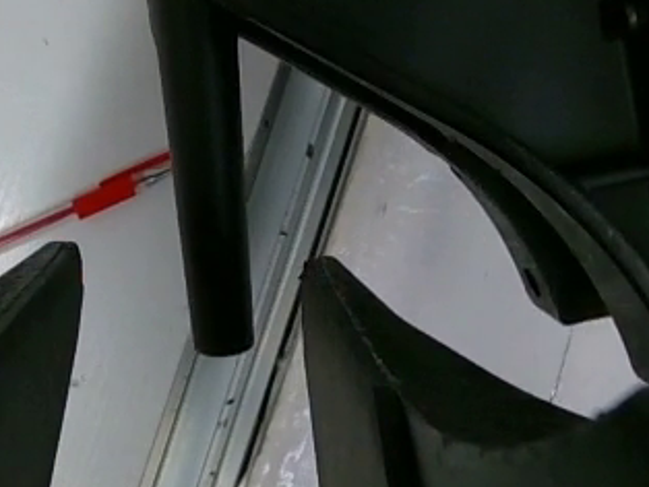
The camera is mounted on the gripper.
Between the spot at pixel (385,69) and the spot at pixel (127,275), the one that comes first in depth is the spot at pixel (385,69).
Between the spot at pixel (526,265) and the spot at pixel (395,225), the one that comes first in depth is the spot at pixel (526,265).
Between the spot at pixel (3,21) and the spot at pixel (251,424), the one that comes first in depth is the spot at pixel (3,21).
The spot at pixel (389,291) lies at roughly 423 mm from the camera.
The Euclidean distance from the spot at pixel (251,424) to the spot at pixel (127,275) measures 100 mm.
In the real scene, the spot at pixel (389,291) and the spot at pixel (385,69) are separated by 294 mm, point to point.
